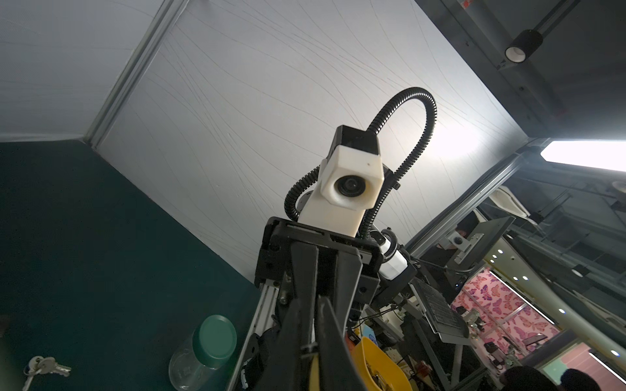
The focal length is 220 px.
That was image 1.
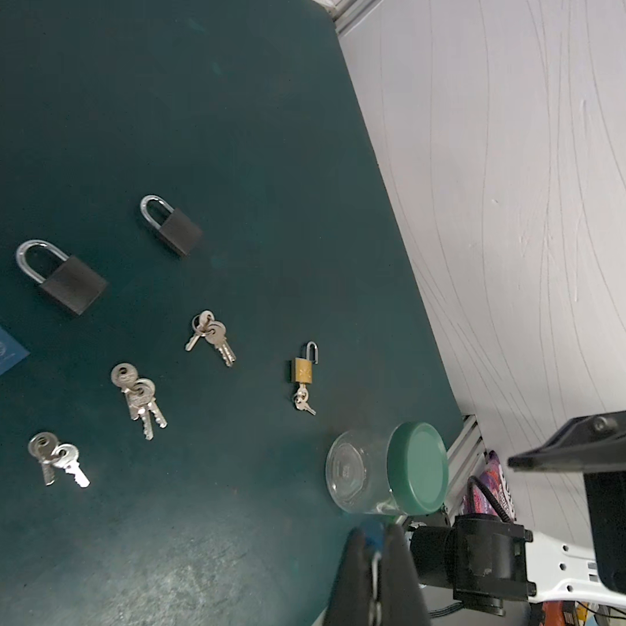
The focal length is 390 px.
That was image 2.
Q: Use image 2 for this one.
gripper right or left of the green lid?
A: Left
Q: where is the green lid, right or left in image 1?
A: Left
